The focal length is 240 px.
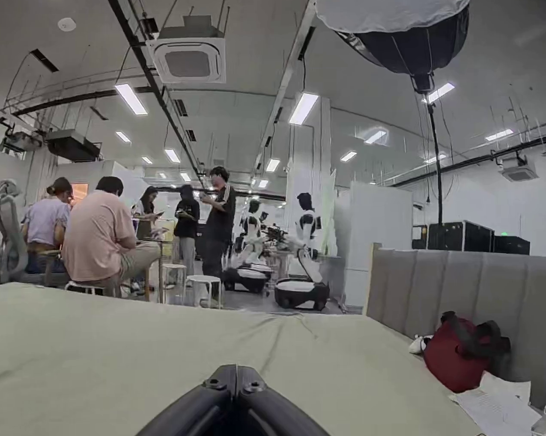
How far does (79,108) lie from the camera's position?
5.149 metres

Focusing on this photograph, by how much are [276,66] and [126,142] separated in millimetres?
5157

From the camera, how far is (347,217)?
10.982 feet

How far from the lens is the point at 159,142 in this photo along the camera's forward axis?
7128 millimetres

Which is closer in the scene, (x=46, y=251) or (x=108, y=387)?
(x=108, y=387)

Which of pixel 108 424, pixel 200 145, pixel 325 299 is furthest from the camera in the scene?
pixel 200 145

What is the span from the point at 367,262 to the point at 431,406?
293.2 centimetres

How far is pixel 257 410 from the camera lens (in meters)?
0.063

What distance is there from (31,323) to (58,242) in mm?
1247

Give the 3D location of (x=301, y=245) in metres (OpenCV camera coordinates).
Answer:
(0.354, 0.331, 3.014)

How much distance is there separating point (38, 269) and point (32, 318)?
1173 millimetres

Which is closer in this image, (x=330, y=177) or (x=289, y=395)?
(x=289, y=395)

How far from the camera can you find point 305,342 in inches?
28.50

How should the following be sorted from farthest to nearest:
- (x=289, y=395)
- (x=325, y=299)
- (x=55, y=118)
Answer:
(x=55, y=118)
(x=325, y=299)
(x=289, y=395)

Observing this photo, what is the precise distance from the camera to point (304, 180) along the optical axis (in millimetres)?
6265

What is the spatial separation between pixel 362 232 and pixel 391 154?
5352 mm

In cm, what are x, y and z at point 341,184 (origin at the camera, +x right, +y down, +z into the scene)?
(202.6, -104.4, 713.7)

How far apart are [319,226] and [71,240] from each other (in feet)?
9.000

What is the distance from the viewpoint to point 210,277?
2.113 metres

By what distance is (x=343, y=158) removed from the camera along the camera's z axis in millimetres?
7047

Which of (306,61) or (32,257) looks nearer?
(32,257)

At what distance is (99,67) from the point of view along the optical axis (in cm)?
386.7

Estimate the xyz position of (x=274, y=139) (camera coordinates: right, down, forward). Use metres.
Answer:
(0.079, -2.391, 7.205)
